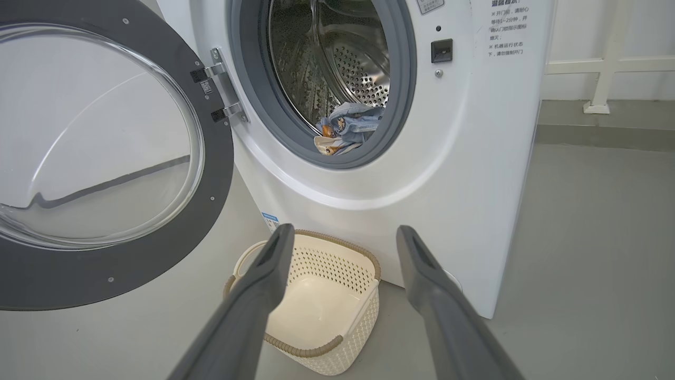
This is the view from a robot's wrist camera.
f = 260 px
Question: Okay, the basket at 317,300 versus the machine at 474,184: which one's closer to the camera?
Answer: The machine.

